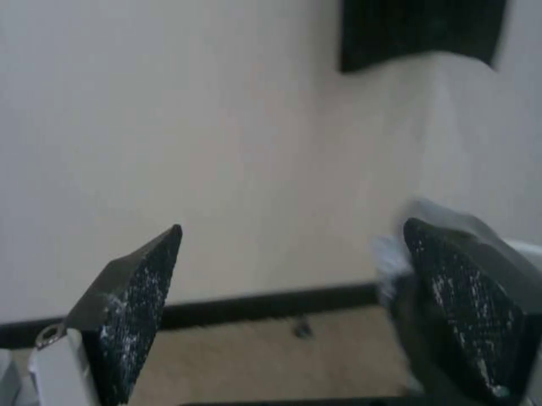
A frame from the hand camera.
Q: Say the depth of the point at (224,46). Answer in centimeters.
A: 42.8
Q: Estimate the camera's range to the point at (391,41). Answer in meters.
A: 0.414
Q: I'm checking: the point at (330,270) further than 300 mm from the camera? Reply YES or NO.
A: YES.
